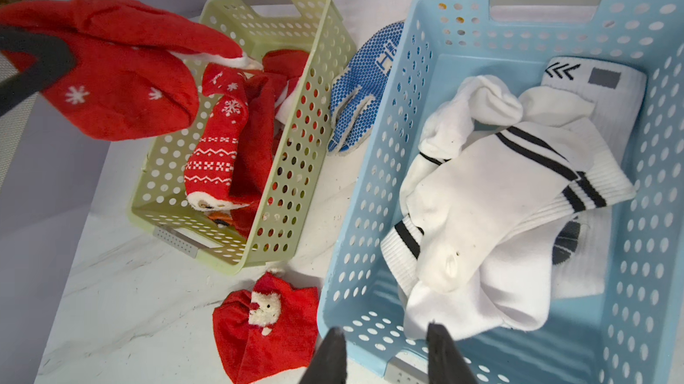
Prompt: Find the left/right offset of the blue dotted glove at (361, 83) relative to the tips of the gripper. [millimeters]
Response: 31 to the left

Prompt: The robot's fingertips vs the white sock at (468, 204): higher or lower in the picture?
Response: Lower.

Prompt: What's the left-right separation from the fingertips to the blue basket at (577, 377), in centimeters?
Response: 15.1 to the right

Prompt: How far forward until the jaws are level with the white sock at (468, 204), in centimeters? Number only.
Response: 12.4

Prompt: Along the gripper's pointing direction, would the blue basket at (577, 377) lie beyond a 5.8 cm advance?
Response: Yes.

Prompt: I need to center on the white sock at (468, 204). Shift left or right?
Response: right

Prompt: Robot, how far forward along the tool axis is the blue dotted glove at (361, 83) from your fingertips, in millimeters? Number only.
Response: 306

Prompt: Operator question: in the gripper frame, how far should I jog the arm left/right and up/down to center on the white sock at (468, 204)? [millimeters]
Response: 62 to the right; 27 down

